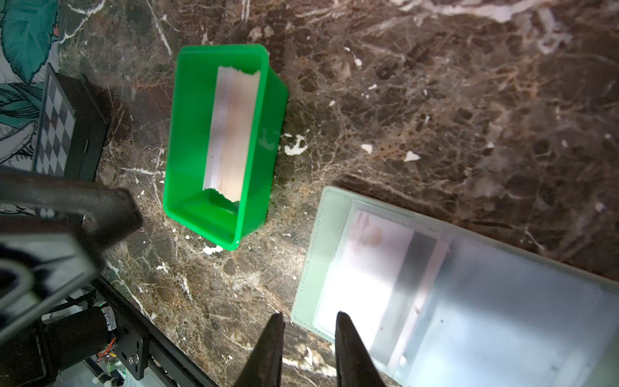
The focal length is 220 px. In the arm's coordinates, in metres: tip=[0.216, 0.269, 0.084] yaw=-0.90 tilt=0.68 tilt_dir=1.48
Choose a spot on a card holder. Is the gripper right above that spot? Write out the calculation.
Card holder: pixel (321, 255)
Spot straight below the gripper: (351, 277)
Gap right in the image ≈ -0.022 m
Gap up in the image ≈ 0.012 m
Image right, in the arm's axes = (cos(yaw), sin(yaw)) = (cos(-0.90), sin(-0.90)) = (0.622, -0.783)
Image up, in the arm's axes = (-sin(yaw), cos(yaw)) = (0.783, 0.622)
Move = gap right × image right + gap up × image up = -0.022 × (0.622, -0.783) + 0.012 × (0.783, 0.622) = (-0.004, 0.025) m
Goal = tip + move = (0.216, 0.269) + (-0.004, 0.025) = (0.212, 0.294) m
Length of the move = √((-0.004)² + 0.025²) = 0.025 m
Lined up (within 0.02 m)? 0.025 ≥ 0.02, so no
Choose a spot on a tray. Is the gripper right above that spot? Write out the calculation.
Tray: pixel (174, 140)
Spot straight below the gripper: (351, 277)
Gap right in the image ≈ -0.144 m
Gap up in the image ≈ 0.099 m
Image right, in the arm's axes = (cos(yaw), sin(yaw)) = (cos(-0.90), sin(-0.90)) = (0.622, -0.783)
Image up, in the arm's axes = (-sin(yaw), cos(yaw)) = (0.783, 0.622)
Move = gap right × image right + gap up × image up = -0.144 × (0.622, -0.783) + 0.099 × (0.783, 0.622) = (-0.012, 0.174) m
Goal = tip + move = (0.216, 0.269) + (-0.012, 0.174) = (0.204, 0.443) m
Length of the move = √((-0.012)² + 0.174²) = 0.174 m
Lined up (within 0.02 m)? 0.174 ≥ 0.02, so no
